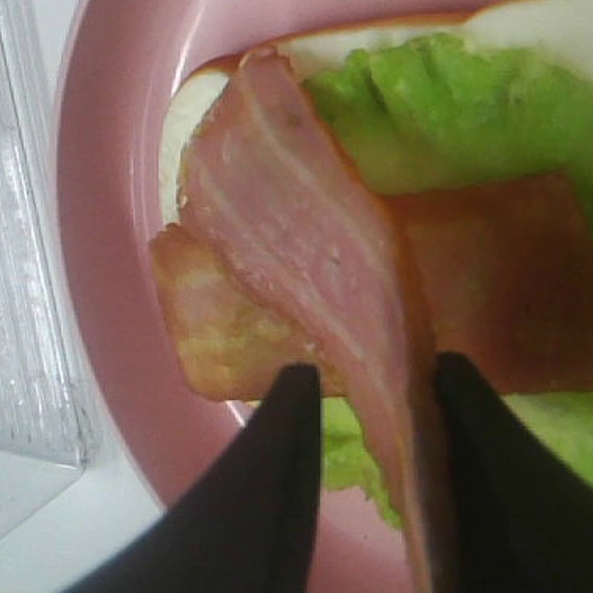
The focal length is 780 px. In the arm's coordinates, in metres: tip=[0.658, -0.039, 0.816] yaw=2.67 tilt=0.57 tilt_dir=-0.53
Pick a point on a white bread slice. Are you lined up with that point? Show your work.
White bread slice: at (571, 22)
Spot straight below the gripper: (463, 321)
Offset right in the picture ≈ 0.010 m
Offset up in the picture ≈ 0.056 m
Picture right, in the arm's axes = (cos(yaw), sin(yaw)) = (cos(2.67), sin(2.67)) = (-0.891, 0.454)
Picture up, in the arm's axes = (-sin(yaw), cos(yaw)) = (-0.454, -0.891)
Move = offset right × picture right + offset up × picture up = 0.010 × (-0.891, 0.454) + 0.056 × (-0.454, -0.891) = (-0.034, -0.045) m
Target = tip + move = (0.658, -0.039) + (-0.034, -0.045) = (0.624, -0.084) m
Length of the move = √((-0.034)² + (-0.045)²) = 0.056 m
Lined up (within 0.02 m)? 0.056 ≥ 0.02, so no
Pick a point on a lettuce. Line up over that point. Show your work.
Lettuce: at (516, 132)
Spot straight below the gripper: (463, 321)
Offset right in the picture ≈ 0.004 m
Offset up in the picture ≈ 0.036 m
Picture right, in the arm's axes = (cos(yaw), sin(yaw)) = (cos(2.67), sin(2.67)) = (-0.891, 0.454)
Picture up, in the arm's axes = (-sin(yaw), cos(yaw)) = (-0.454, -0.891)
Move = offset right × picture right + offset up × picture up = 0.004 × (-0.891, 0.454) + 0.036 × (-0.454, -0.891) = (-0.020, -0.030) m
Target = tip + move = (0.658, -0.039) + (-0.020, -0.030) = (0.638, -0.069) m
Length of the move = √((-0.020)² + (-0.030)²) = 0.036 m
Lined up before moving (within 0.02 m)? 0.036 ≥ 0.02, so no
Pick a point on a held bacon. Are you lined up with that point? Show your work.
Held bacon: at (314, 243)
Spot straight below the gripper: (463, 321)
Offset right in the picture ≈ -0.015 m
Offset up in the picture ≈ 0.023 m
Picture right, in the arm's axes = (cos(yaw), sin(yaw)) = (cos(2.67), sin(2.67)) = (-0.891, 0.454)
Picture up, in the arm's axes = (-sin(yaw), cos(yaw)) = (-0.454, -0.891)
Move = offset right × picture right + offset up × picture up = -0.015 × (-0.891, 0.454) + 0.023 × (-0.454, -0.891) = (0.003, -0.027) m
Target = tip + move = (0.658, -0.039) + (0.003, -0.027) = (0.661, -0.066) m
Length of the move = √(0.003² + (-0.027)²) = 0.027 m
Lined up (within 0.02 m)? 0.027 ≥ 0.02, so no
